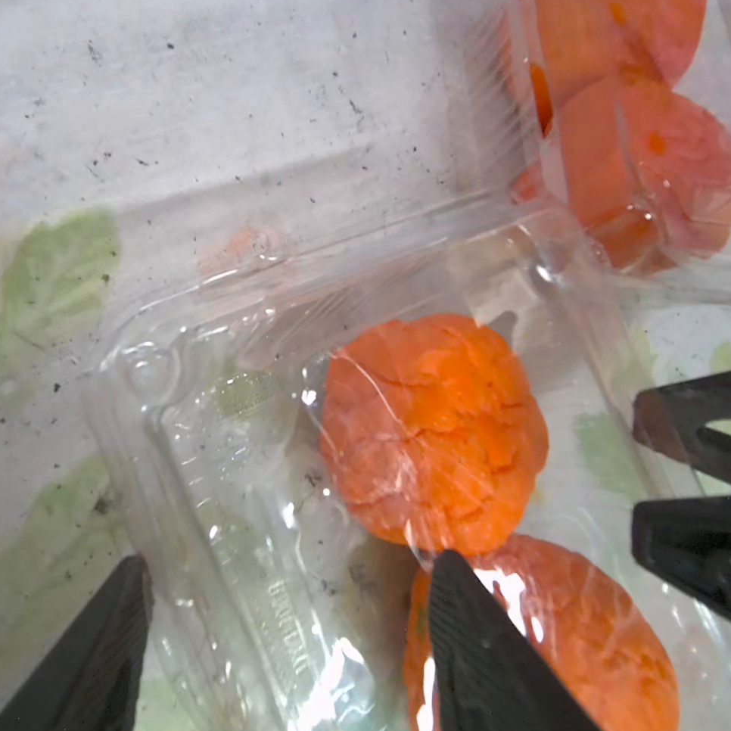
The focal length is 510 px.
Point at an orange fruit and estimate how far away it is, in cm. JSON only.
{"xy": [434, 433], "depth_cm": 13.9}
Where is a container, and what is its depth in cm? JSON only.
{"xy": [283, 590], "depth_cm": 15.0}
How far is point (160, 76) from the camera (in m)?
0.175
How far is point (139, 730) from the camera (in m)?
0.131
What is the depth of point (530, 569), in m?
0.137
